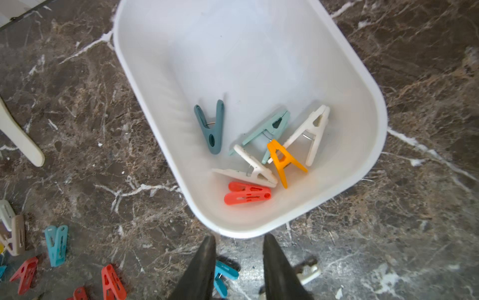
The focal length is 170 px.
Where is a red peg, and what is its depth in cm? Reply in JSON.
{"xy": [113, 290], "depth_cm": 22.8}
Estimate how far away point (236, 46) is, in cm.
20.3
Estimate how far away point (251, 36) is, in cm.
19.9
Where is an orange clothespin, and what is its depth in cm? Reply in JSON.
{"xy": [245, 193], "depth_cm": 17.0}
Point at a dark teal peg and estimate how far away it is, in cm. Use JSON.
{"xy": [213, 133], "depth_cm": 19.1}
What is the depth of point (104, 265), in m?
0.24
